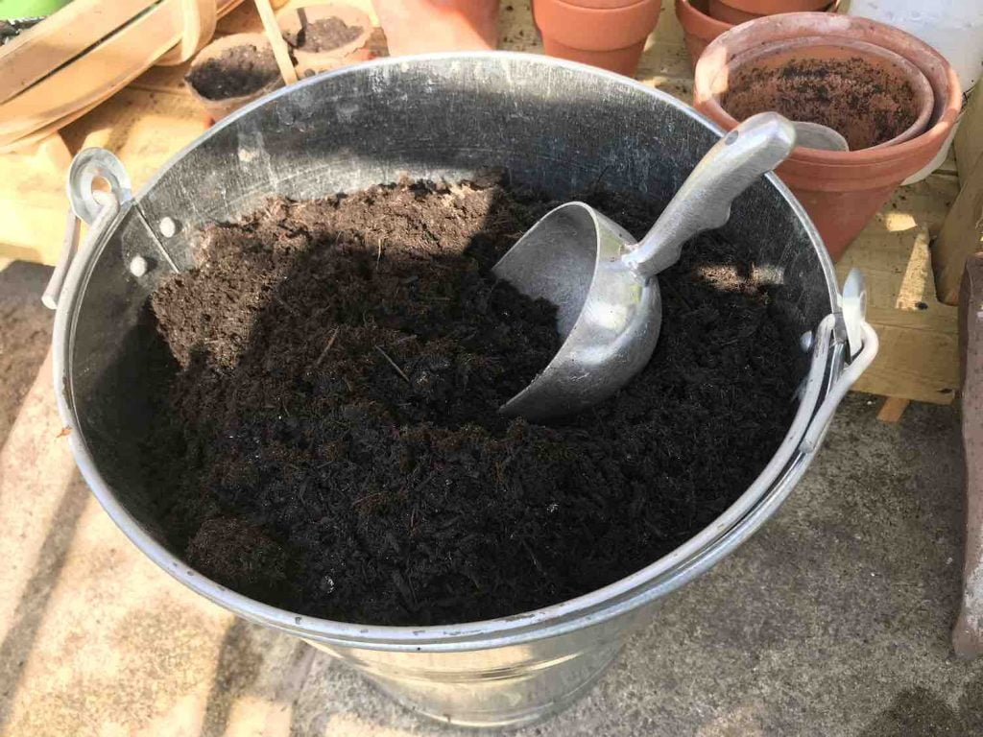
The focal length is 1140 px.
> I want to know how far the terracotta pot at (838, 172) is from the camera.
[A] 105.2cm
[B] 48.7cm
B
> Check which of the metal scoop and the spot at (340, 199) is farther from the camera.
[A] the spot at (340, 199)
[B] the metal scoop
A
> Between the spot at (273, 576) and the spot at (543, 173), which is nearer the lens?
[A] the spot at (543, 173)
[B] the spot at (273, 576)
B
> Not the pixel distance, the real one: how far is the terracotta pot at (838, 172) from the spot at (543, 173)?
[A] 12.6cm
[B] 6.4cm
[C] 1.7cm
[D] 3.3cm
A
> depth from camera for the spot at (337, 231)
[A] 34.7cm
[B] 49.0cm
B
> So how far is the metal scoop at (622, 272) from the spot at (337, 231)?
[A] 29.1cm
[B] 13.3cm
B
